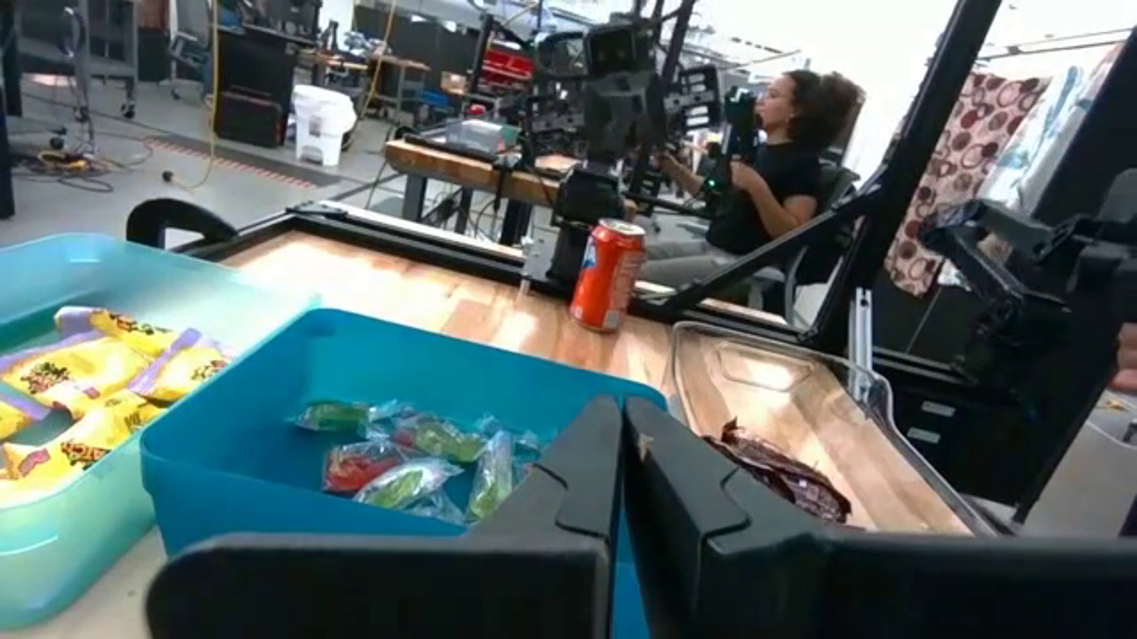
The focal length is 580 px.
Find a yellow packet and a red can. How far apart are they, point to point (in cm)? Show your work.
Yellow packet: at (148, 338), depth ≈ 38.5 cm
Red can: at (613, 254), depth ≈ 63.9 cm
Gap across the image ≈ 34.4 cm
Depth gap = 63.9 - 38.5 = 25.4 cm
Total distance = √(gap across the image² + depth gap²) = √(34.4² + 25.4²) = 42.8 cm
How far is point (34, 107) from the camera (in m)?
4.03
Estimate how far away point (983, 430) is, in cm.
80.6
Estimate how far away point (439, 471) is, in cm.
32.1
